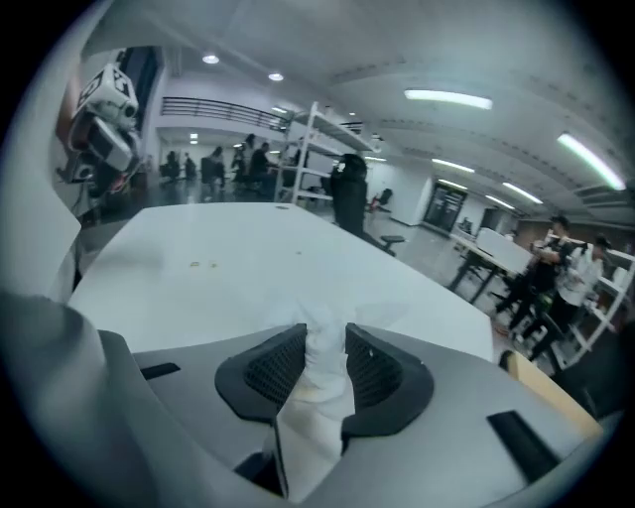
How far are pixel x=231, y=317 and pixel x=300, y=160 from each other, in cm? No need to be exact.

225 cm

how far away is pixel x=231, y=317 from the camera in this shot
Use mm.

131 mm

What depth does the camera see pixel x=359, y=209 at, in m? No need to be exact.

0.91 m

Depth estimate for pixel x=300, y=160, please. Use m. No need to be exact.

1.90 m

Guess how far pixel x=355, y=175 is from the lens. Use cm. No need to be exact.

86 cm

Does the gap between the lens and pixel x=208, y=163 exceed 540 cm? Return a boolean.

False

